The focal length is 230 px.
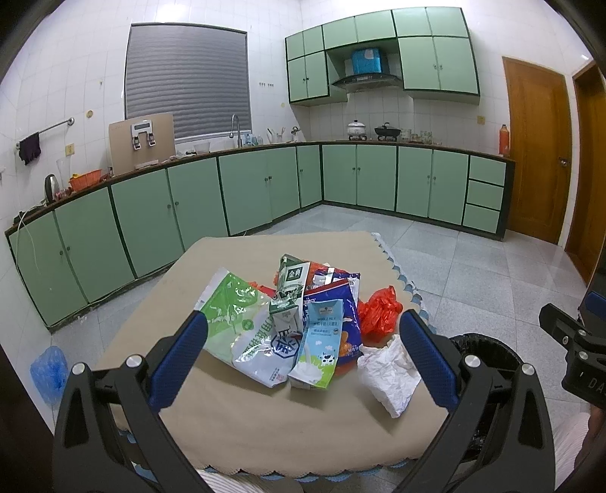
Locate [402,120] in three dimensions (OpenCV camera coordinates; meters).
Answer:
(1.157, -1.568, 2.349)

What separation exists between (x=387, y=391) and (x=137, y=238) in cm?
167.3

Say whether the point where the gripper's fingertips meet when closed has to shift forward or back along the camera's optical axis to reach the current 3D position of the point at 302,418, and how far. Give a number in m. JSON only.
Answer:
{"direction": "forward", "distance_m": 0.087}

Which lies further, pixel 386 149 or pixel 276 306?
pixel 386 149

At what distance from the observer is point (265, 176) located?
6.785ft

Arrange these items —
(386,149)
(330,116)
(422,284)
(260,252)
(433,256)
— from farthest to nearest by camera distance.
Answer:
(330,116) > (386,149) > (433,256) > (422,284) > (260,252)

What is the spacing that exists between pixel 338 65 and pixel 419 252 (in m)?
2.554

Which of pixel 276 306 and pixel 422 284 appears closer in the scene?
pixel 276 306

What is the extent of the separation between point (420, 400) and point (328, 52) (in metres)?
3.233

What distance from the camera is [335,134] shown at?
9.784ft

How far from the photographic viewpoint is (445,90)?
1556mm

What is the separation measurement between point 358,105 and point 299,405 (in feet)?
10.573

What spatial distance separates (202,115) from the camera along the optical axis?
1874mm

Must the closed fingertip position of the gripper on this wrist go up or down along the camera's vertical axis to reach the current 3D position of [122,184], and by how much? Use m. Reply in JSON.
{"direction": "up", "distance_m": 0.458}

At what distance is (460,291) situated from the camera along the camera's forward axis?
3.798ft

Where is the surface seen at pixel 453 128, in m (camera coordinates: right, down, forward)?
(1.668, -1.380, 2.004)

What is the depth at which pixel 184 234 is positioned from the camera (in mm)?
1596

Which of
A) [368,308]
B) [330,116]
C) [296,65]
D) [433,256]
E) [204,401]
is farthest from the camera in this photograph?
[330,116]

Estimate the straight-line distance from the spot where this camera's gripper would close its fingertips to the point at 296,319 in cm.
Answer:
16.7

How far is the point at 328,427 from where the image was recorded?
20.5 centimetres

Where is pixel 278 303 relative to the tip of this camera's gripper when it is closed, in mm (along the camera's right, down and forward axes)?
(-36, 34, 166)

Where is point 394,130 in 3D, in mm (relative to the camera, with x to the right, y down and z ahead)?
(955, -1299, 2185)

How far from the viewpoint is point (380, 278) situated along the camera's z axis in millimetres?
453

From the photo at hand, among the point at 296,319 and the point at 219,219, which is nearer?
the point at 296,319

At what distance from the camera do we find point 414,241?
5.887ft

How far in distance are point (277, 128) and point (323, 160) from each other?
2.463ft

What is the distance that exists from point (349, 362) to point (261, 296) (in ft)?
0.514
